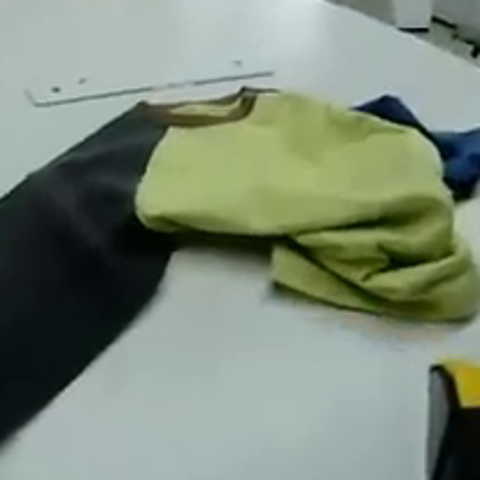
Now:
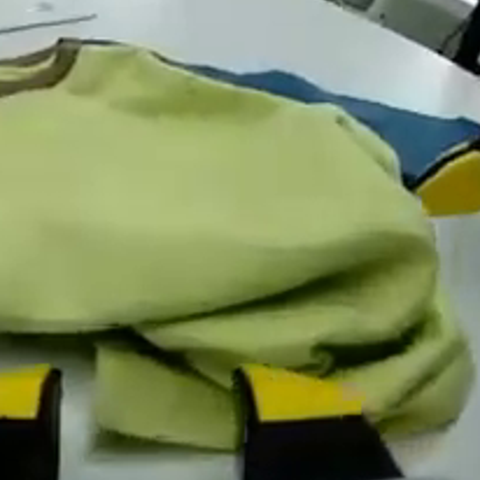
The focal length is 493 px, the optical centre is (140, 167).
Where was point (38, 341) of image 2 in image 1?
[245, 239]
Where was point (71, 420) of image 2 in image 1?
[255, 282]
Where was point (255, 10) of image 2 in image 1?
[390, 67]
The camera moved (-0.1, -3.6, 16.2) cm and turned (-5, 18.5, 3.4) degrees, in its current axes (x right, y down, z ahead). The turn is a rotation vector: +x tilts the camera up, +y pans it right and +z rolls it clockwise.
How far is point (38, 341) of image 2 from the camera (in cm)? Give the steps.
In image 1: (245, 239)
Lens distortion: too large to triangulate
Depth by eye ≈ 15.8 cm
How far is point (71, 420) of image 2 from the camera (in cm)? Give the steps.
In image 1: (255, 282)
Lens distortion: too large to triangulate
Depth by eye ≈ 13.6 cm
